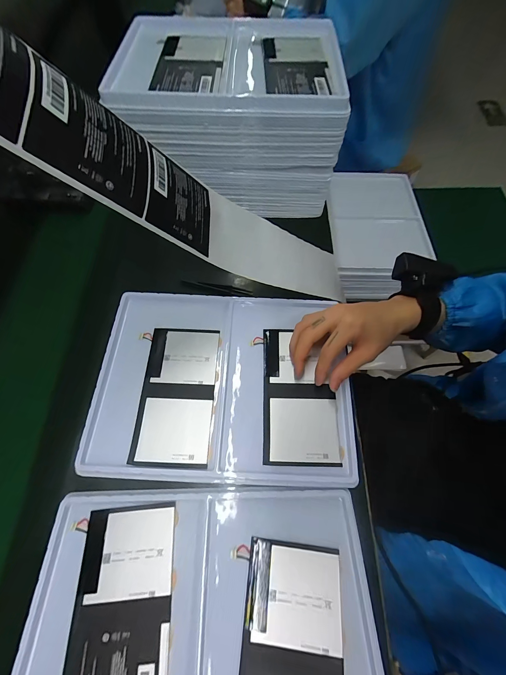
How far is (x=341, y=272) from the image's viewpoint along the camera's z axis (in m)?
0.622

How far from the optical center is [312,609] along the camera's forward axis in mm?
270

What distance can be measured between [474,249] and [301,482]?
110.1 cm

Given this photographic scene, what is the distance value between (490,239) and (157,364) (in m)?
1.187

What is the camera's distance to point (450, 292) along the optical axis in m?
0.359

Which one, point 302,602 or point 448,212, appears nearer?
point 302,602

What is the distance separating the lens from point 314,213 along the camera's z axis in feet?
1.657

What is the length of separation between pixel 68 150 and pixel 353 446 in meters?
0.378

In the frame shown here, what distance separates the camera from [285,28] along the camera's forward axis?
449 mm

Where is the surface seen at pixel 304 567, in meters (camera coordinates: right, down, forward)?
(0.052, 0.233, 0.288)

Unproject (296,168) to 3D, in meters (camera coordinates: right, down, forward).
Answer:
(0.066, -0.258, 0.431)

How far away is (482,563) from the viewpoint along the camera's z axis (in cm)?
19.8

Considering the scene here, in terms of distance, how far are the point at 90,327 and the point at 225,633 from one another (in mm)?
454

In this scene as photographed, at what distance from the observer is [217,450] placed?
33.3 centimetres

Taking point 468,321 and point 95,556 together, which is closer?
point 95,556

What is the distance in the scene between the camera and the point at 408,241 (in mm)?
724

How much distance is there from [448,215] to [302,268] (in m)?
0.782

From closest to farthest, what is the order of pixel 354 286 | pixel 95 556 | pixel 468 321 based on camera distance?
1. pixel 95 556
2. pixel 468 321
3. pixel 354 286

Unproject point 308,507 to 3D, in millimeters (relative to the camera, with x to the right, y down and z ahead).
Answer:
(61, 189, 315)

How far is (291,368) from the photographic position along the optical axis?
37.6 cm

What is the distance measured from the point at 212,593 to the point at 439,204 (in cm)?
112.7

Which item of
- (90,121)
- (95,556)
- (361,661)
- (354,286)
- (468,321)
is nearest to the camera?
(90,121)

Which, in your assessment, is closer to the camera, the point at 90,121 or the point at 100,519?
the point at 90,121
